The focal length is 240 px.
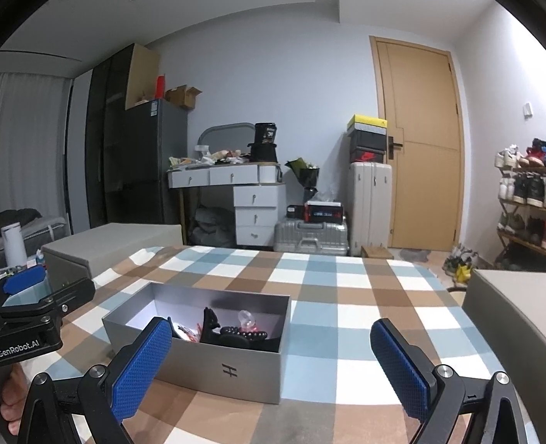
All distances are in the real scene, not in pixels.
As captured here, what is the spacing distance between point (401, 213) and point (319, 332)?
6.755ft

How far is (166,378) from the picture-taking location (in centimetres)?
17.7

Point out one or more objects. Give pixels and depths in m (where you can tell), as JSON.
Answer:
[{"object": "box", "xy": [226, 372], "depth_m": 0.162}, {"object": "jewelry", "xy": [235, 331]}]

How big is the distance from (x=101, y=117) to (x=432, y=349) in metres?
3.085

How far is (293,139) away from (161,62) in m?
1.947

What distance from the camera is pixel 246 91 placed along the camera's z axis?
6.787 feet

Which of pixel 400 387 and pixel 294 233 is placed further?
pixel 294 233

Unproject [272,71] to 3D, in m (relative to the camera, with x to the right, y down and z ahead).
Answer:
(-0.001, -1.465, 1.979)

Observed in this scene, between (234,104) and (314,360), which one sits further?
(234,104)

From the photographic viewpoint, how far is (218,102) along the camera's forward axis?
7.040 feet

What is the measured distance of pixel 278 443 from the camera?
122 mm

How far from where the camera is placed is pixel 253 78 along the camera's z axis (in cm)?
203.0

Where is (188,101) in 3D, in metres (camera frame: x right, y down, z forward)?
(-0.845, -1.252, 2.105)

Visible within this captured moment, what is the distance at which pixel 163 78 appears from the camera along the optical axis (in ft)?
6.574

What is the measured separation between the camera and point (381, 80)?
69.96 inches

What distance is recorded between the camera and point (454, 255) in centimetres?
159.5

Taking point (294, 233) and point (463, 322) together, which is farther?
point (294, 233)

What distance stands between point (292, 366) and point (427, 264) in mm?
1845
